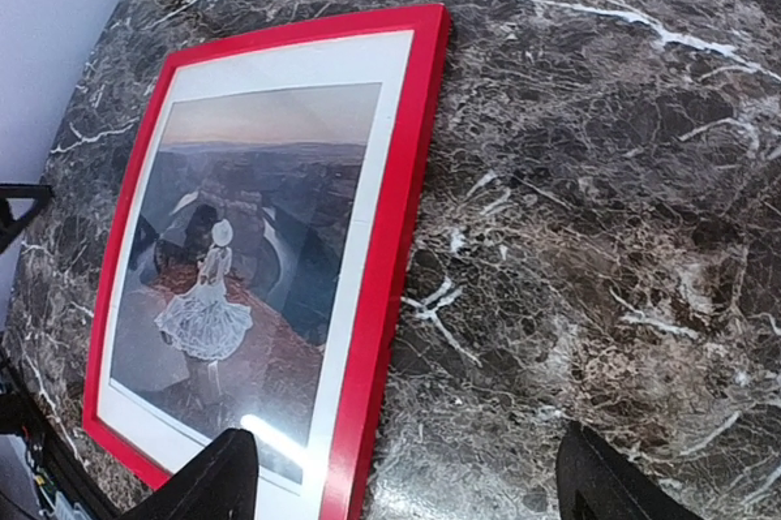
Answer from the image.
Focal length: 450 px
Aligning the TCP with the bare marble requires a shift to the right.
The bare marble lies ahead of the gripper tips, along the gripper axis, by 14.5 centimeters.
